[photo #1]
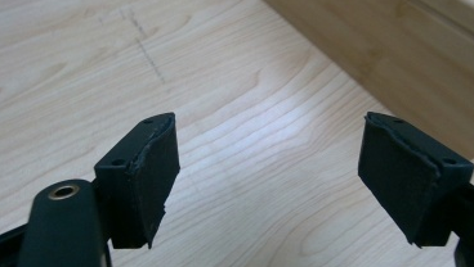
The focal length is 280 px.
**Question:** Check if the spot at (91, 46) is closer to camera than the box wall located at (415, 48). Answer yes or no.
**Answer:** No

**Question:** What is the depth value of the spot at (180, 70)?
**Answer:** Approx. 22.9 cm

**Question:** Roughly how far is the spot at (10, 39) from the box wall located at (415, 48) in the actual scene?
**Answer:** Approx. 32.2 cm

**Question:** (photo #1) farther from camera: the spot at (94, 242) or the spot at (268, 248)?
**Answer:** The spot at (268, 248)

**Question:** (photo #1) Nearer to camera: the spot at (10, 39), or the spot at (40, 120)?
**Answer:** The spot at (40, 120)

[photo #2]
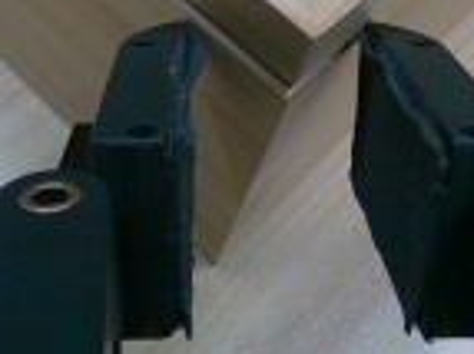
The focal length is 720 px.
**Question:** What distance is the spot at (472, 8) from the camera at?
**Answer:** Approx. 19.7 cm

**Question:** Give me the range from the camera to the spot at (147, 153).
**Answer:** Approx. 7.2 cm

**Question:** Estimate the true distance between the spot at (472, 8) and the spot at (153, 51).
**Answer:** Approx. 13.7 cm

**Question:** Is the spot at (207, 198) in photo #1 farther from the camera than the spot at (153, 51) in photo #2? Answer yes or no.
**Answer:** Yes

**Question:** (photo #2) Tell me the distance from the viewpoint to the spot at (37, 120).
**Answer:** Approx. 16.8 cm

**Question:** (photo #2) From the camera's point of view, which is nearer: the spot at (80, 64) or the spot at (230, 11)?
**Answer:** The spot at (230, 11)

